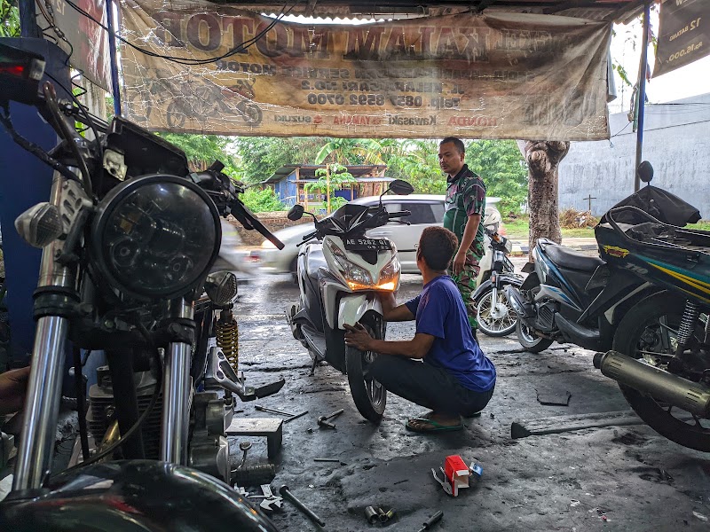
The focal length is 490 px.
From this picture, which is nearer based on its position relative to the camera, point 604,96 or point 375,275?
point 375,275

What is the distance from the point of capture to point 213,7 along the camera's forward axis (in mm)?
4160

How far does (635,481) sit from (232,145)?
923 inches

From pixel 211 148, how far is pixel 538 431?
15.7m

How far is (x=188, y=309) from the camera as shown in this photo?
1.47 metres

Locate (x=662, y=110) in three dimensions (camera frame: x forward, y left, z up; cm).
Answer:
(1875, -1166, 591)

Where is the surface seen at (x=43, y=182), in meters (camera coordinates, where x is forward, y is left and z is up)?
(2.78, 1.75, 0.47)

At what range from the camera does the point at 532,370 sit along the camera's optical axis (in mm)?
4305

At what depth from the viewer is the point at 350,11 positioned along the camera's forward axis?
4.31m

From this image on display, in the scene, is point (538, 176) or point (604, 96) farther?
point (538, 176)

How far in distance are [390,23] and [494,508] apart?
3923mm

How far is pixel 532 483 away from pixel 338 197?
16922 millimetres

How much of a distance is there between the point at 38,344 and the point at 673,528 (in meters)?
2.51

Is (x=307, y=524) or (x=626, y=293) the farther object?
(x=626, y=293)

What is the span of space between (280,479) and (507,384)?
2.16m

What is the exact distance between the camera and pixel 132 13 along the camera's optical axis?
13.1 ft

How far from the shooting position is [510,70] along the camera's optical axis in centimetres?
469

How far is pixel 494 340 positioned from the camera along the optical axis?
525 cm

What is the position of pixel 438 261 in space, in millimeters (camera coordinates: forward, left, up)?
(2980, -505, 29)

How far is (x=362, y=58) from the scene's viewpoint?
14.6 feet

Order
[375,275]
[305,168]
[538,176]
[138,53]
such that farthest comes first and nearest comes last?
[305,168] → [538,176] → [138,53] → [375,275]

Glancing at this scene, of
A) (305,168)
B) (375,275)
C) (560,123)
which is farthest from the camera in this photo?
(305,168)

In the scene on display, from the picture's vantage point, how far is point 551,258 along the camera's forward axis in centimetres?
419
